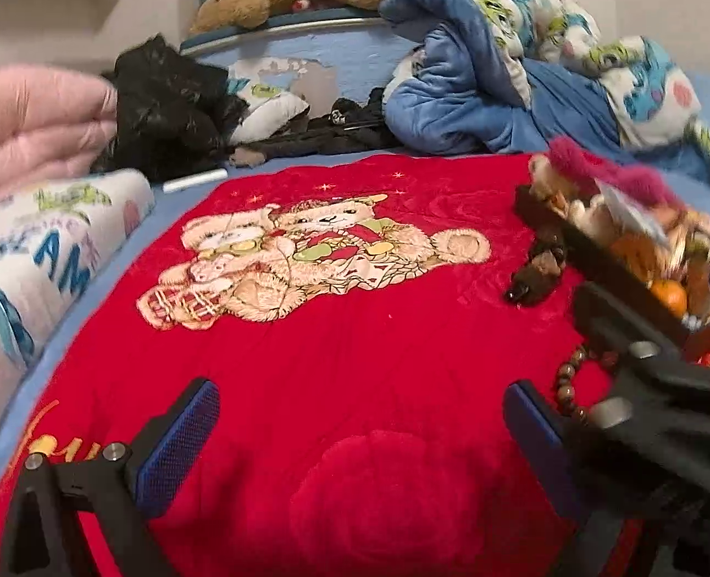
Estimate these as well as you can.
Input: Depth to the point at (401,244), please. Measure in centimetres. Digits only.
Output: 34.8
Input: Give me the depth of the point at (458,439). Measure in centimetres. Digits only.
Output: 14.8
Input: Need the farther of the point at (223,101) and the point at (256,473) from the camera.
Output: point at (223,101)
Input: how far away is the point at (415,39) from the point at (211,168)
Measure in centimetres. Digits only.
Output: 68.9
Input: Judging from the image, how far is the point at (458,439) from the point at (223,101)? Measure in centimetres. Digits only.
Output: 113.2
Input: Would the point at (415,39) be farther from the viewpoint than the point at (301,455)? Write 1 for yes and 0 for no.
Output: 1
